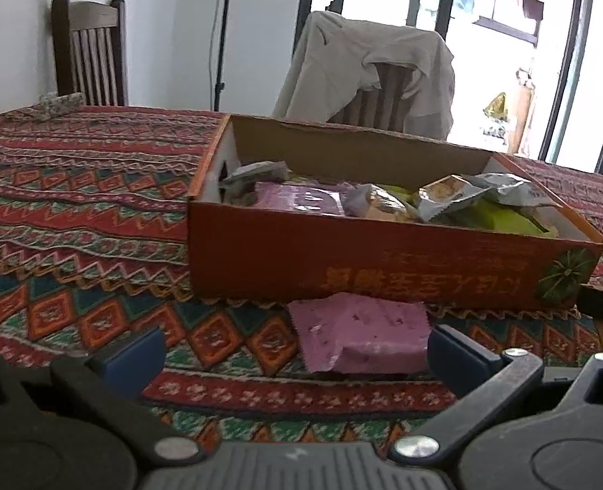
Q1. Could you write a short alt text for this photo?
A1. A robot gripper faces a pink packet lying in front of an open box of wrapped snacks on a patterned tablecloth.

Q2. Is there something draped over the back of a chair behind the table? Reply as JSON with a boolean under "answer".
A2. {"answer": true}

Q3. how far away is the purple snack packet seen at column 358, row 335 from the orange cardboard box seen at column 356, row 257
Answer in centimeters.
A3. 5.9 cm

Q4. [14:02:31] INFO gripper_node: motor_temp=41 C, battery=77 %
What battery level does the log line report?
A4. 77 %

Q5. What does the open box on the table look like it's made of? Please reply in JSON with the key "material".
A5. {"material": "cardboard"}

